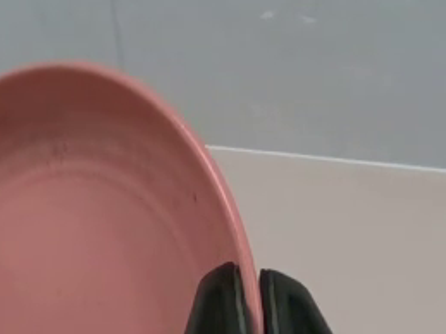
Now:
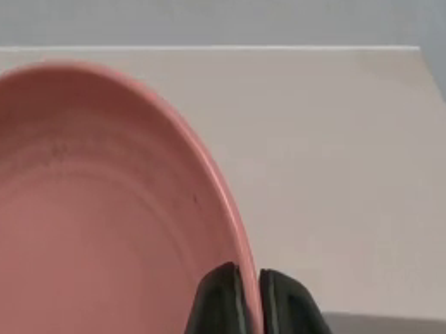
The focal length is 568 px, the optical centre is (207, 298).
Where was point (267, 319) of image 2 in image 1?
on the gripper
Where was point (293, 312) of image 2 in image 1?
on the gripper
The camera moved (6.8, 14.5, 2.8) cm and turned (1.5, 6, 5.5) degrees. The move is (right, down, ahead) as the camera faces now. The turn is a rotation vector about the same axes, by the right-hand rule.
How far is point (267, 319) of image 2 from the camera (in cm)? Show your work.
Same point in image 1: it moves with the camera, so can't triangulate
Depth ≈ 10.9 cm
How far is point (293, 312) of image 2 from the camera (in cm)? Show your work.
Same point in image 1: it moves with the camera, so can't triangulate
Depth ≈ 10.9 cm
